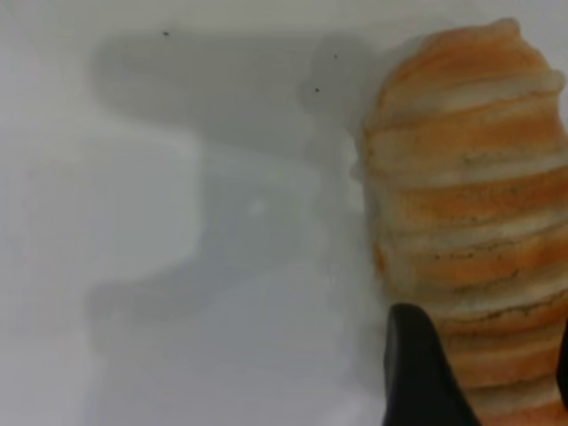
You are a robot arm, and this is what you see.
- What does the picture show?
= It shows a ridged, orange-brown item that looks like bread on a pale surface, with dark gripper tips near it.
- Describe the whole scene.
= An orange-brown item with pale ridges, resembling bread or a pastry, lies on the right side of a plain whitish-grey surface. Dark gripper tips reach in from the lower right, and soft shadows fall across the surface to the left. The view is slightly blurry.
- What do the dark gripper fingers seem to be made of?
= Black plastic or rubber
- Any idea how far the bread at (466, 177) is from point (201, 67)? [mm] Digits only.
= 92
